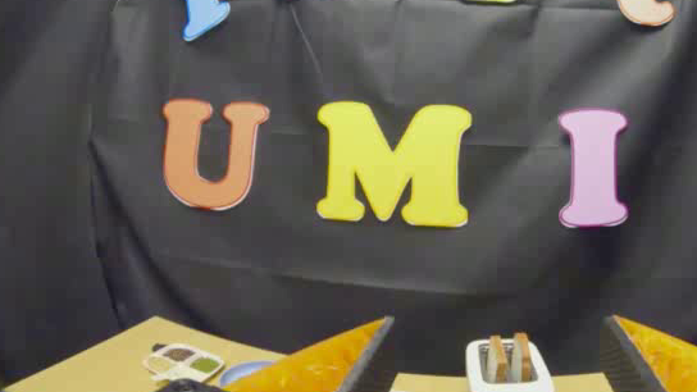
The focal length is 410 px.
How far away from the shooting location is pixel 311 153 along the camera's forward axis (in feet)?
3.217

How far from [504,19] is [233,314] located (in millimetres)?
1106

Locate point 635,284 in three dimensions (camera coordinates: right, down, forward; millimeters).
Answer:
(652, 271, 796)

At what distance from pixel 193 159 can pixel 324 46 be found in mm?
480

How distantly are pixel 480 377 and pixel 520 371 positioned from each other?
62 millimetres

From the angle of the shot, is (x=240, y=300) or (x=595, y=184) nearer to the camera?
(x=595, y=184)

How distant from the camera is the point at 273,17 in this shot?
1.006 m

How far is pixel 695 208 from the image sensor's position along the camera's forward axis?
71.5 cm

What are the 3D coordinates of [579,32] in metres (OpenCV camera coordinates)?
(0.536, -0.456, 0.807)

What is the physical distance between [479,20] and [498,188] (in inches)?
18.35

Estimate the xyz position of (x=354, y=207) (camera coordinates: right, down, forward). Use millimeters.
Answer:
(15, 32, 958)

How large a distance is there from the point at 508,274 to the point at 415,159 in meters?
0.368

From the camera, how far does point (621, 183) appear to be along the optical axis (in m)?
0.789

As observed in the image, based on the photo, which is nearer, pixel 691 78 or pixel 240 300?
pixel 691 78

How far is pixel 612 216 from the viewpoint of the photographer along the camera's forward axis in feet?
2.615

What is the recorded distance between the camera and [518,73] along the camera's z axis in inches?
33.66

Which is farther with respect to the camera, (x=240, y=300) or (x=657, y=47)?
(x=240, y=300)

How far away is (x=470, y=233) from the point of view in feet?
2.930

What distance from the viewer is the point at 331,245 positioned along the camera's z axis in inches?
38.39

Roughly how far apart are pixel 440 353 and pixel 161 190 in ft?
2.853

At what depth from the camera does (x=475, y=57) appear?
0.876m
